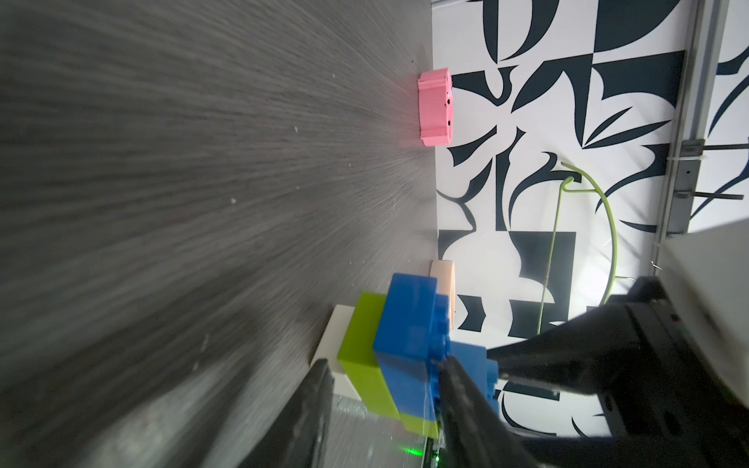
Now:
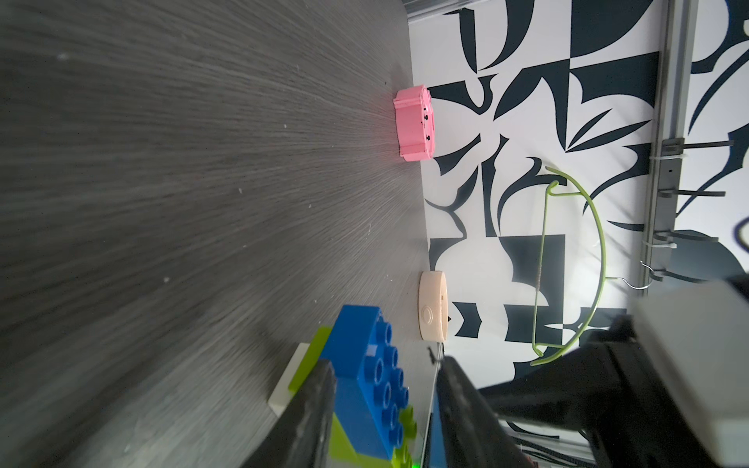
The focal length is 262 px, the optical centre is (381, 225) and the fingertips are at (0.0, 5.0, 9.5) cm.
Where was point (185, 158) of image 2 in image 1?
[253, 80]
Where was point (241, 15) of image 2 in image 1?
out of view
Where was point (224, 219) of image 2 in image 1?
[282, 154]
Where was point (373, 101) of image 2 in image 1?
[402, 76]
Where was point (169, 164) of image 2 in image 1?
[239, 81]
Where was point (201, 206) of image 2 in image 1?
[264, 134]
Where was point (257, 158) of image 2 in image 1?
[310, 101]
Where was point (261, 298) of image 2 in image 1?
[308, 245]
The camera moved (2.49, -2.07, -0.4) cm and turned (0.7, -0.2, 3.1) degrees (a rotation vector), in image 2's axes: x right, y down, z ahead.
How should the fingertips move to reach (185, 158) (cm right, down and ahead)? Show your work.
Same point in image 1: (253, 80)
Lens distortion: small
Without the rotation = (253, 80) rotated by (-0.7, 0.2, -3.1) degrees = (247, 91)
Shift in y = 91 - 158 = -67 px
Pixels from centre = 91 - 225 = -134 px
Depth = (focal length × move down - pixels from centre × move ahead) / shift = (262 × (-2.07) - (-134) × (-0.4)) / (-67) = (-542.34 - 53.6) / (-67) = -595.94 / (-67) = 8.9 cm
Right of the camera ≈ -6.7 cm
Down from the camera ≈ -2.1 cm
Offset = (right, down, depth) - fingertips = (-6.7, -2.1, 8.9) - (0.0, 5.0, 9.5) = (-6.7, -7.1, -0.6) cm
If I closed now, would that point be between the fingertips? no
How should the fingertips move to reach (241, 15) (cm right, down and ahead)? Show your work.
Same point in image 1: out of view, so can't triangulate
Depth by eye ≈ 12.1 cm
Right of the camera ≈ -6.5 cm
Down from the camera ≈ -9.1 cm
Offset = (right, down, depth) - fingertips = (-6.5, -9.1, 12.1) - (0.0, 5.0, 9.5) = (-6.5, -14.1, 2.6) cm
If I closed now, would that point be between the fingertips? no
